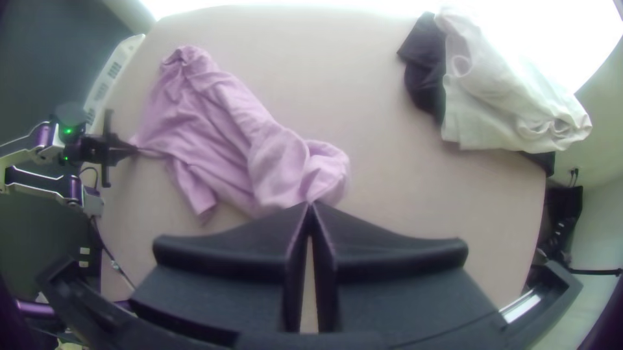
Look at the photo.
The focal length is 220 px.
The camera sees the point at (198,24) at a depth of 51.2 centimeters.
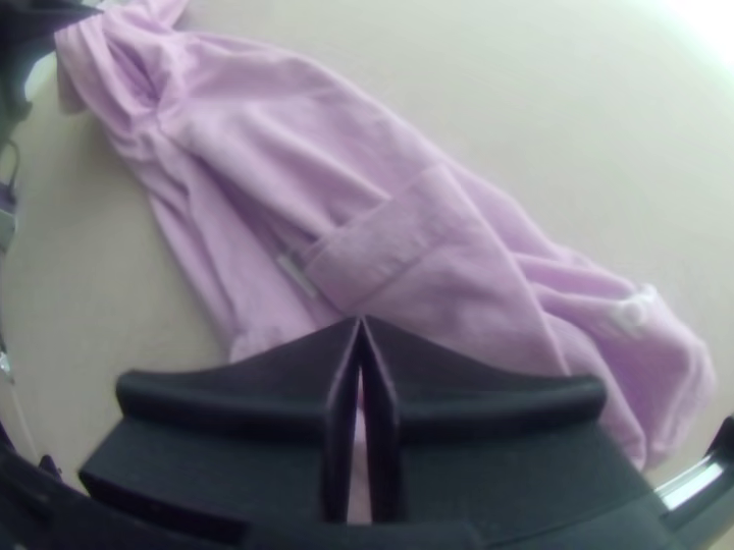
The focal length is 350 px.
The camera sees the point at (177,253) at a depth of 18.2 centimeters.
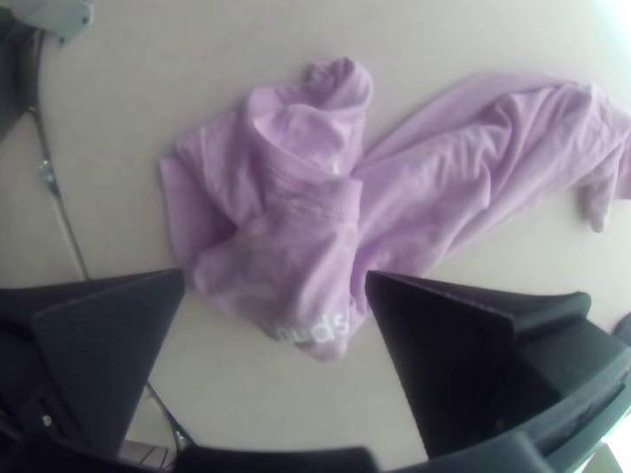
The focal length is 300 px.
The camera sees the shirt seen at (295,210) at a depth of 17.0 centimeters.
